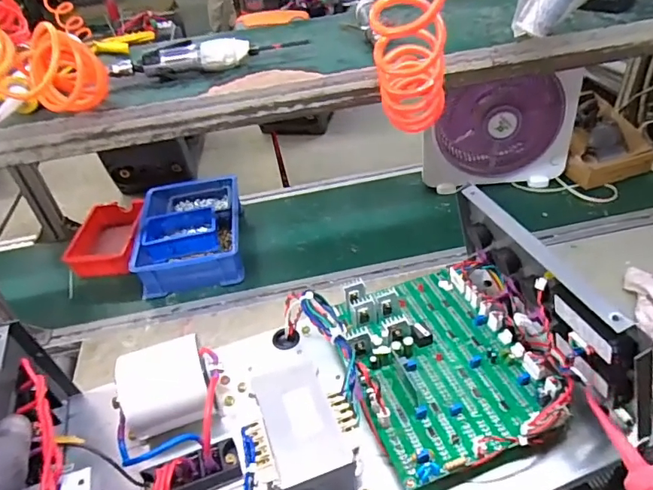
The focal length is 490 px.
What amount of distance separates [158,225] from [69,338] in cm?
27.9

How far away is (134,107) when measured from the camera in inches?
28.14

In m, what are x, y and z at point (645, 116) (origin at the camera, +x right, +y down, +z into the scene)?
(0.785, -0.317, 1.201)

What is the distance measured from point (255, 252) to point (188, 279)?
0.171 metres

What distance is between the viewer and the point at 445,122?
111.7 centimetres

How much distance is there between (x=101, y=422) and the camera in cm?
50.5

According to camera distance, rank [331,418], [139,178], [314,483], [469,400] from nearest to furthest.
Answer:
[314,483], [331,418], [469,400], [139,178]

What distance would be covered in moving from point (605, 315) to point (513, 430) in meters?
0.129

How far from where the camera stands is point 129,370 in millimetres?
433

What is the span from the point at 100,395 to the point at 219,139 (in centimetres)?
106.2

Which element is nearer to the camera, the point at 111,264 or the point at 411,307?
the point at 411,307

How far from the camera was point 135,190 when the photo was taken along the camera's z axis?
4.300 feet

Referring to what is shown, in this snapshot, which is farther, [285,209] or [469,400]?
[285,209]

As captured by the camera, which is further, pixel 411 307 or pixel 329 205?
pixel 329 205

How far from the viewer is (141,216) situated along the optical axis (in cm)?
108.0

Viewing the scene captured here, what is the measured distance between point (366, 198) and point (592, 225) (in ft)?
1.585

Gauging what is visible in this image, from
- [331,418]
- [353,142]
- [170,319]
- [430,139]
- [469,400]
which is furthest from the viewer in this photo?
[353,142]

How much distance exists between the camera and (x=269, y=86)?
2.417 feet

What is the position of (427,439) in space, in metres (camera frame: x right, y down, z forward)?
(0.085, 0.164, 0.412)

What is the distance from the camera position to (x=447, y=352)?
1.569ft

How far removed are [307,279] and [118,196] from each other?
2.066ft

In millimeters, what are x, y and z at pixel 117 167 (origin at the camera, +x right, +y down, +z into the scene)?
(-522, -195, 1223)

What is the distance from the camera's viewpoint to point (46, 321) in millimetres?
1197
